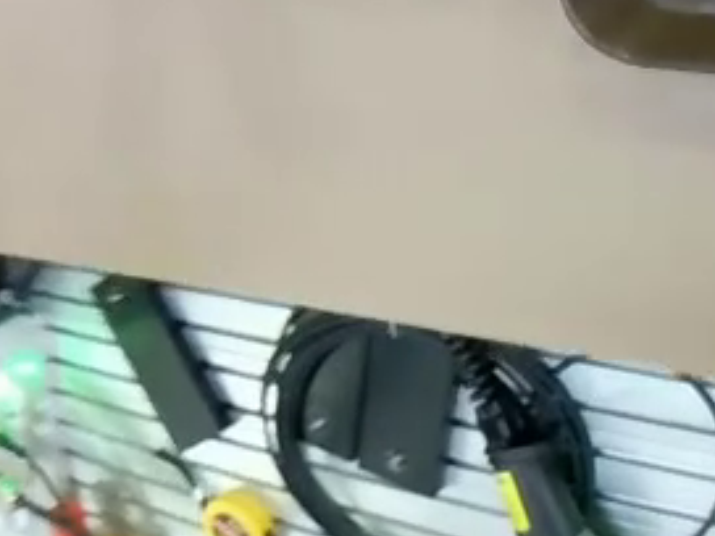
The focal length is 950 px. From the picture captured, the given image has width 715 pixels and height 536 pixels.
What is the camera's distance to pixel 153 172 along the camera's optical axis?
0.494 metres

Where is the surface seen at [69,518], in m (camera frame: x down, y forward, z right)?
(0.220, 0.816, -0.264)

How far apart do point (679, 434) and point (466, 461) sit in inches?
5.63

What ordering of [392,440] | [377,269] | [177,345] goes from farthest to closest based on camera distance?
[177,345] → [392,440] → [377,269]

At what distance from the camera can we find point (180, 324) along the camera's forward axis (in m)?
0.728

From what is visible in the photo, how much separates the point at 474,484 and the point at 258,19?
1.090 feet

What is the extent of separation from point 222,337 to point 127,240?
200 millimetres

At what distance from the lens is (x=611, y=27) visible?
1.063ft

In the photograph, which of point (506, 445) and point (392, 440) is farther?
point (392, 440)

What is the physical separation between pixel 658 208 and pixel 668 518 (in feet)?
0.882

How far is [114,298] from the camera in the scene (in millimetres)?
734

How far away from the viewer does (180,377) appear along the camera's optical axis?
0.718m

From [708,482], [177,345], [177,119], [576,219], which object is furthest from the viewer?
[177,345]

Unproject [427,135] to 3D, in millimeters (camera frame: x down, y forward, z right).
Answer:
(-56, 401, 29)

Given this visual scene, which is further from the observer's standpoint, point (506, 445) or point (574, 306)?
point (506, 445)

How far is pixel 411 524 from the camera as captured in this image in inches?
25.59

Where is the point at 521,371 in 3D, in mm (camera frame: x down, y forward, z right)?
(61, 555, 97)

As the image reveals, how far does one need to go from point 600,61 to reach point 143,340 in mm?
476

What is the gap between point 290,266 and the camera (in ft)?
1.508

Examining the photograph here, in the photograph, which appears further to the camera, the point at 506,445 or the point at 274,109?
the point at 506,445

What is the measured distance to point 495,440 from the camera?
550 mm

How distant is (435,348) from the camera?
58.6 centimetres

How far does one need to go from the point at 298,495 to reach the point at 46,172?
0.970ft
